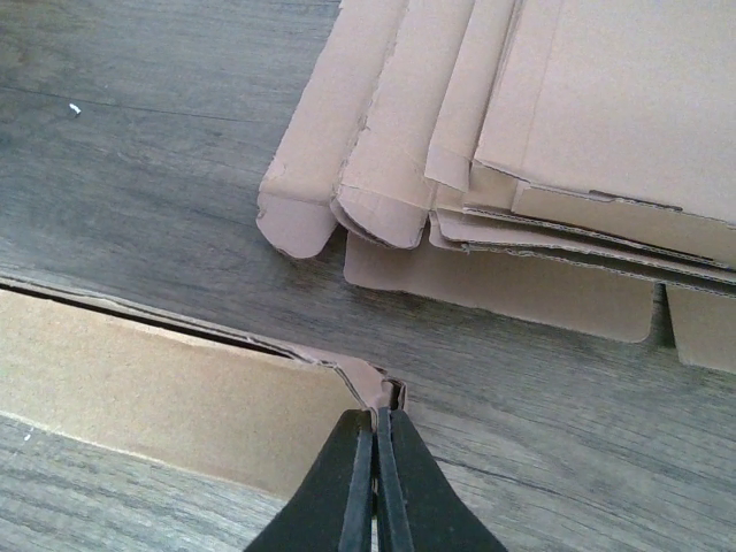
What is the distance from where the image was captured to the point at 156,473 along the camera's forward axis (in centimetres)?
22.8

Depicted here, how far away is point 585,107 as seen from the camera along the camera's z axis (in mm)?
282

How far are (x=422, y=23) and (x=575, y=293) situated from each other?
0.227 m

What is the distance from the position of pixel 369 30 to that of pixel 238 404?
0.316 m

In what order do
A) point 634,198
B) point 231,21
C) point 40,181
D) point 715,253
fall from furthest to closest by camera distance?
point 231,21 → point 40,181 → point 634,198 → point 715,253

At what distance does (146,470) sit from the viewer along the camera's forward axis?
0.751ft

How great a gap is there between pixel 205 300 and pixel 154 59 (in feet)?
0.729

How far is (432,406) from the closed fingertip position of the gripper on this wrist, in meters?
0.142

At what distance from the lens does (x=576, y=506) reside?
0.675 ft

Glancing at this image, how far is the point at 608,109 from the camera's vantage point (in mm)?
280

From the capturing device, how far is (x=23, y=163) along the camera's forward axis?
12.70 inches

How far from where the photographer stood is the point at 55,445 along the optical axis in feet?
0.781

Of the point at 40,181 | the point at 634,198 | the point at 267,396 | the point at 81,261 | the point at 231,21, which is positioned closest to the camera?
the point at 267,396

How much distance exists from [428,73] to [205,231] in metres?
0.184

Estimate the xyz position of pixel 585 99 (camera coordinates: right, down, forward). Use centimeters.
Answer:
(14.1, -11.3, 28.5)

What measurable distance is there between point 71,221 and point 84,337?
20.0 cm

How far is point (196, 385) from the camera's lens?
0.423 ft

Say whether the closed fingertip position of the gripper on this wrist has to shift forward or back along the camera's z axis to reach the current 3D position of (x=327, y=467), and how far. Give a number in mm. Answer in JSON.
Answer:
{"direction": "back", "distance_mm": 27}

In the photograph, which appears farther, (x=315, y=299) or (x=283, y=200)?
(x=283, y=200)

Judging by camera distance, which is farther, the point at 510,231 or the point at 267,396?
the point at 510,231

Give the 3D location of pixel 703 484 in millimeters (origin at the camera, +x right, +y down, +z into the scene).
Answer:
(155, 96, 204)

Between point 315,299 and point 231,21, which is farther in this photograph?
point 231,21

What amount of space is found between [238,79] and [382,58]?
11.0 centimetres

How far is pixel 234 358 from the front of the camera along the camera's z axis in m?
0.125

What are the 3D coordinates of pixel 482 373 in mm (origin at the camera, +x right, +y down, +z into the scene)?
(61, 51, 234)

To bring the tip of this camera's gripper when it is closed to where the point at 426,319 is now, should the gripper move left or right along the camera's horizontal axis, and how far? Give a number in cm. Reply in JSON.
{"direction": "right", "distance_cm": 3.2}

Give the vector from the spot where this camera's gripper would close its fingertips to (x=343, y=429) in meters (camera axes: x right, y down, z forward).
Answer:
(-0.006, -0.006, -0.013)
